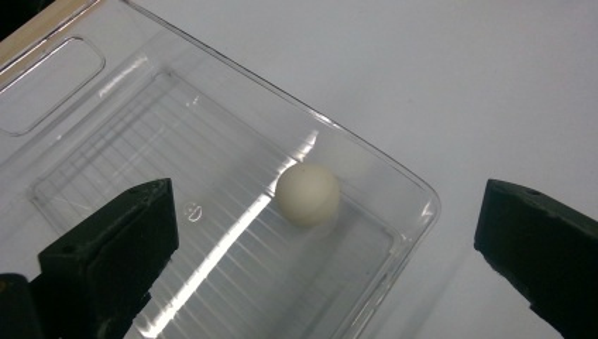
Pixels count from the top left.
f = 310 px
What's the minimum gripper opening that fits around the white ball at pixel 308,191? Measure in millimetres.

38 mm

